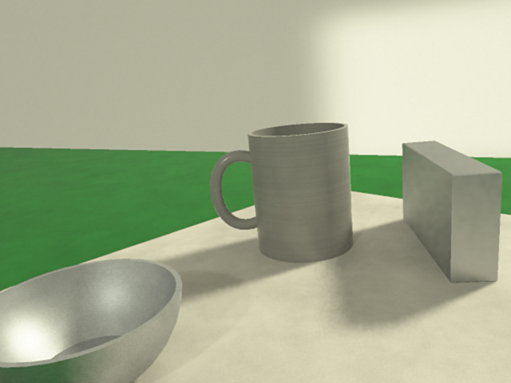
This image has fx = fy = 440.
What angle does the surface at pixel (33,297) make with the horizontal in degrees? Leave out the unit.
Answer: 75
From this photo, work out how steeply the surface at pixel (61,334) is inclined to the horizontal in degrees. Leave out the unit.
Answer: 45
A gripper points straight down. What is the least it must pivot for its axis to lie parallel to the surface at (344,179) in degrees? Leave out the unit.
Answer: 0
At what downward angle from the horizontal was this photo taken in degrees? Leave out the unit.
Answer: 14
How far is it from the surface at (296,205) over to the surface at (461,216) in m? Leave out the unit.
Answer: 0.116
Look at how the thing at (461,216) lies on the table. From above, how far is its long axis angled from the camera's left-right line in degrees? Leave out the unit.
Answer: 84
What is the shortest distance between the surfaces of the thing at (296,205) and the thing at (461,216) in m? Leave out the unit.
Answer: 0.055
